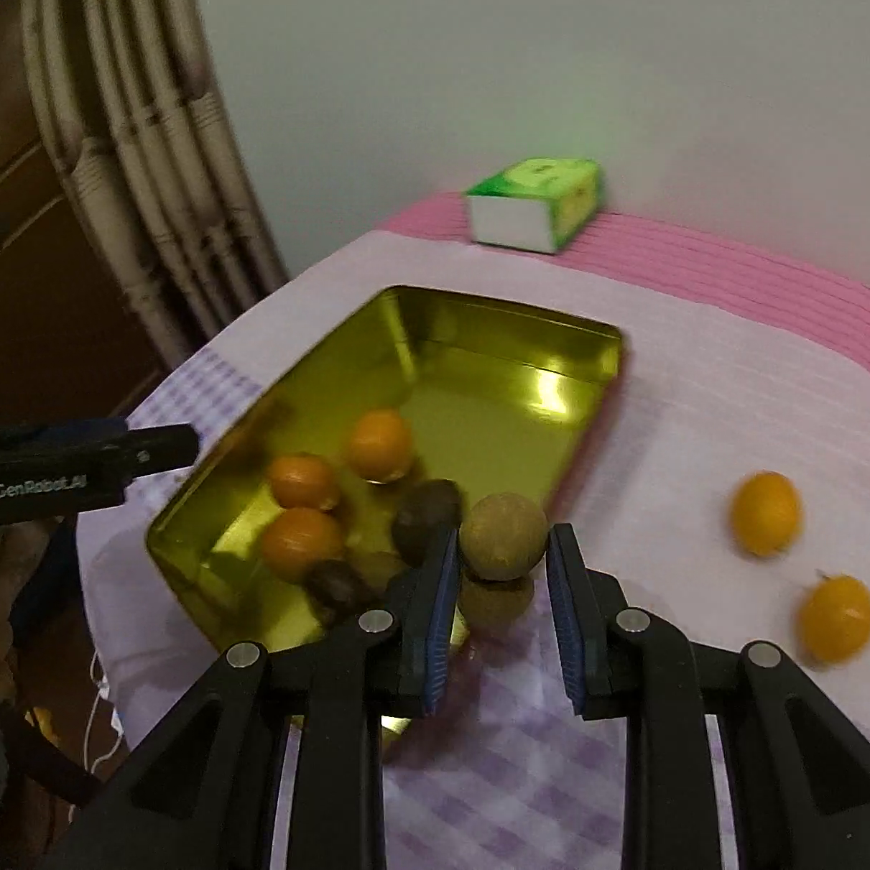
Which one is more in the foreground, the bumpy round orange fruit at (x=378, y=450) or the tissue box at (x=534, y=203)?
Answer:
the bumpy round orange fruit
Give your best guess for how wide the bumpy round orange fruit at (x=378, y=450) is. (Unit: centimetres)
Answer:
3.5 cm
